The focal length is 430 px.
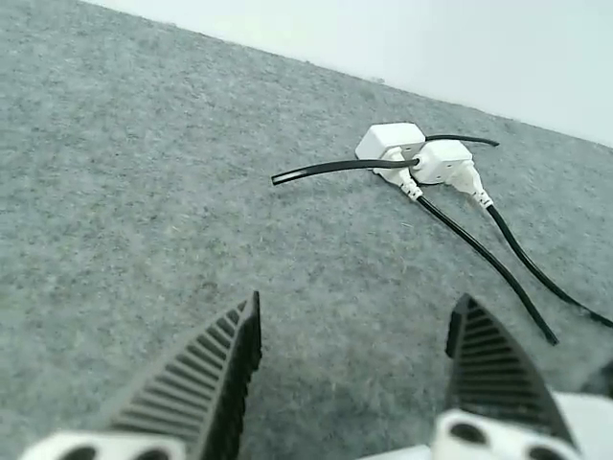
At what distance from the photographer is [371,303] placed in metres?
0.24

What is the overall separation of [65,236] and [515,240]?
0.29 metres

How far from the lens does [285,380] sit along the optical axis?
7.67 inches

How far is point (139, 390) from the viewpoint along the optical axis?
8.4 cm

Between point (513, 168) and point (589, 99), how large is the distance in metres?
0.17

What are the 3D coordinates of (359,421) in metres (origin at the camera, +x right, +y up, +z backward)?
(0.024, -0.085, -0.194)

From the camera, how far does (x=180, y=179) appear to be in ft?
0.84

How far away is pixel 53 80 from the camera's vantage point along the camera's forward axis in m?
0.28

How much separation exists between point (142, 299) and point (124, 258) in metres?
0.03

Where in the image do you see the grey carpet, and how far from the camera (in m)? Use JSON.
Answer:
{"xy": [145, 192], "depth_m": 0.242}

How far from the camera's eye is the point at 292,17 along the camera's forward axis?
1.303 feet

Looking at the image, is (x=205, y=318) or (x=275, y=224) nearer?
(x=205, y=318)

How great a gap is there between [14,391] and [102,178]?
119 millimetres

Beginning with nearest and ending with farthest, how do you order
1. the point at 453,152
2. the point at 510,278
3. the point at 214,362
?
the point at 214,362 → the point at 510,278 → the point at 453,152

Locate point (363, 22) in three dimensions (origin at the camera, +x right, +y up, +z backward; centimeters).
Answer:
(5.5, 19.5, -40.7)

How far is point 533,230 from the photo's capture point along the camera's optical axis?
35.7cm

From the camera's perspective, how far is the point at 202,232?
236 mm

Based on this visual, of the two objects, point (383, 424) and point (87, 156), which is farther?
point (87, 156)
